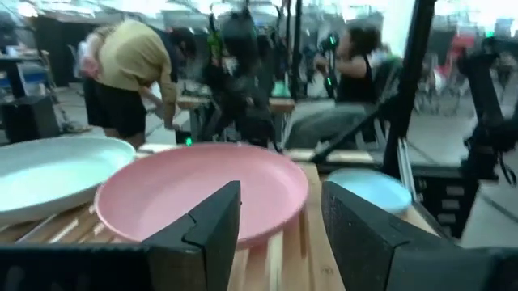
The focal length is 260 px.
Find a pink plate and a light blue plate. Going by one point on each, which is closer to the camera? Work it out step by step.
Pink plate: at (175, 166), depth ≈ 28.0 cm
Light blue plate: at (375, 186), depth ≈ 68.0 cm
Comparison: 28.0 < 68.0
Closer to the camera: pink plate
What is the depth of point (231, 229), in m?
0.083
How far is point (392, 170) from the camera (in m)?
0.715
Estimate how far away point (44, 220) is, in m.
0.244
